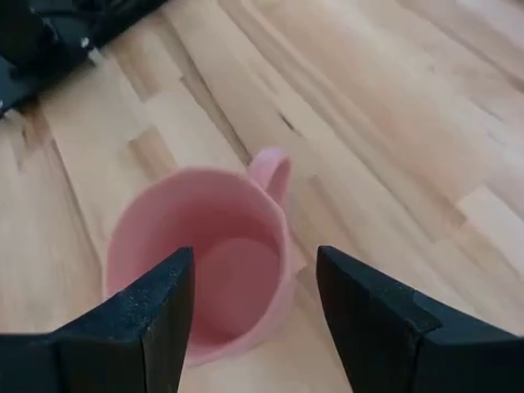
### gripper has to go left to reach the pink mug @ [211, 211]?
yep

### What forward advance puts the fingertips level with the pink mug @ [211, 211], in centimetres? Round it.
9 centimetres

